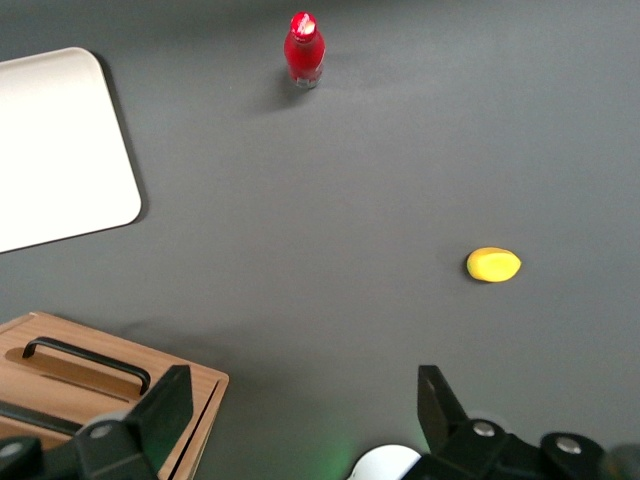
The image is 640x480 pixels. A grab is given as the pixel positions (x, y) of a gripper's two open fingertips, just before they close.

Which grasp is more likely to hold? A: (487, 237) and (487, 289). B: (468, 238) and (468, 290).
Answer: A

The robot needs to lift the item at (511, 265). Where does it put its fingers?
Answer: [[490, 283], [491, 242]]

